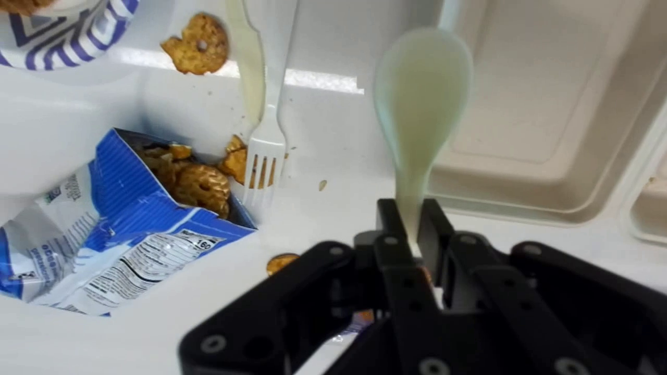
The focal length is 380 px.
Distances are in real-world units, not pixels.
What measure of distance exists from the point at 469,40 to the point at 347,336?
25.7 centimetres

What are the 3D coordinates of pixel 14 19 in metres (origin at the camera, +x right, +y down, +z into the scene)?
(-0.189, -0.100, 0.226)

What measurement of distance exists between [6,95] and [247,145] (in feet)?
0.55

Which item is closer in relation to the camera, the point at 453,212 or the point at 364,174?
the point at 453,212

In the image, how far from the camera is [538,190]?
0.29 metres

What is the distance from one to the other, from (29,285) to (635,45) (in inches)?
17.38

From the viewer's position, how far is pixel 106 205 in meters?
0.25

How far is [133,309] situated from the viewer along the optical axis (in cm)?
37.8

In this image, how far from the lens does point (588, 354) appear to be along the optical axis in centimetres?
7.5

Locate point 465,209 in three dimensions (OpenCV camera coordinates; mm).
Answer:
(91, 15, 268)

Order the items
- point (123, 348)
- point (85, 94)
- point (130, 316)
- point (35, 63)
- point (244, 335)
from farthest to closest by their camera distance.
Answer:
1. point (123, 348)
2. point (130, 316)
3. point (85, 94)
4. point (35, 63)
5. point (244, 335)

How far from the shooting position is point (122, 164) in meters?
0.24

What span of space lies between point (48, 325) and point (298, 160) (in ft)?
1.08

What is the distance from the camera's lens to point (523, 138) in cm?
27.2

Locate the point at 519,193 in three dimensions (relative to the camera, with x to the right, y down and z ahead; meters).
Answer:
(0.136, 0.003, 0.283)

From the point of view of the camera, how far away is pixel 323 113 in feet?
0.88

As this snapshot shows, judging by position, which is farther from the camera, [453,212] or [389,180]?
[389,180]

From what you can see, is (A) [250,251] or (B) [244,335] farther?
(A) [250,251]

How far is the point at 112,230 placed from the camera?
24.9 cm

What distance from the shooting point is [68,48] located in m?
0.21

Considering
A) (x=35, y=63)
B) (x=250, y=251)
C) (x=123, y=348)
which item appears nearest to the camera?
(x=35, y=63)

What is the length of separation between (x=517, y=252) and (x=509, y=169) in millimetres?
183

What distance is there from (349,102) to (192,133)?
116 millimetres
